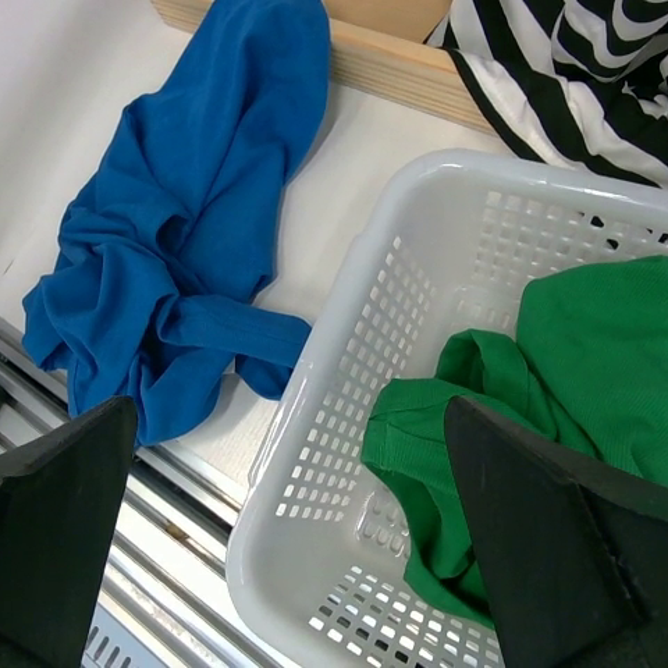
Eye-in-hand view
How far is it, along the gripper's heading, from the fingertips to the blue garment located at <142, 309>, in cm?
Answer: About 17.5 cm.
Is the blue garment to your left, gripper-wise? True or false?
Answer: True.
How far is the cloth located at <618, 368> from where the fingertips are, in cm?
Answer: About 18.9 cm.
